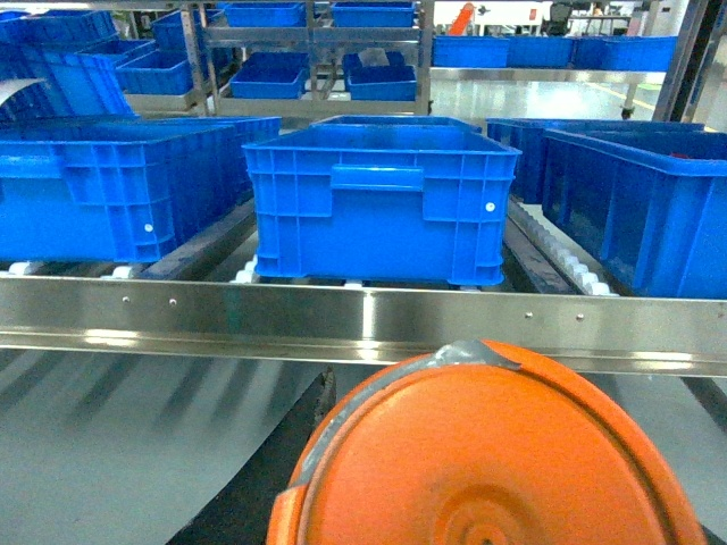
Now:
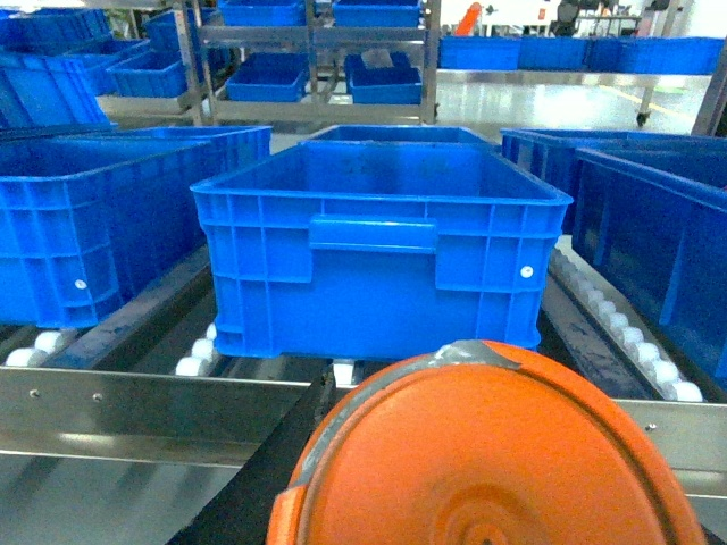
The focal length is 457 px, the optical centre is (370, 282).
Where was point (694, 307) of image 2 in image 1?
[622, 240]
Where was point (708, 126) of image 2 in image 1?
[664, 113]
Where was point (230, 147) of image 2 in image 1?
[247, 132]
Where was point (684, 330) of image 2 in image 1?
[616, 260]
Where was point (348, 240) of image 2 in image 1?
[358, 182]
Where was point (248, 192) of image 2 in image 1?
[285, 147]
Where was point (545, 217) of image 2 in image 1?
[502, 164]
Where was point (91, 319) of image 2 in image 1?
[155, 256]
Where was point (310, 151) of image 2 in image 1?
[320, 131]
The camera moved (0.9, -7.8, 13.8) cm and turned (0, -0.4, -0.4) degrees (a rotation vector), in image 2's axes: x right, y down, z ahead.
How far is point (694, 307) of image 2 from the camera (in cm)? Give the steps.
In image 1: (622, 240)
Lens distortion: small
Corrected for the turn = (622, 240) rotated by (0, 0.4, 0.4) degrees = (626, 242)
Parallax in x = 626 - 694 = -68 px
Pixels from centre = 626 - 370 = 256 px
Depth = (focal length · move right - pixels from centre · move ahead) / parallax = (457 · 0.9 - 256 · 13.8) / (-68) = (411.3 - 3532.8) / (-68) = -3121.5 / (-68) = 45.9 cm
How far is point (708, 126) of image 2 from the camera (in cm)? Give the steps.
In image 1: (664, 113)
Lens distortion: small
Corrected for the turn = (664, 113) rotated by (0, 0.4, 0.4) degrees = (670, 114)
Parallax in x = 670 - 708 = -38 px
Pixels from centre = 670 - 370 = 300 px
Depth = (focal length · move right - pixels from centre · move ahead) / parallax = (457 · 0.9 - 300 · 13.8) / (-38) = (411.3 - 4140) / (-38) = -3728.7 / (-38) = 98.1 cm
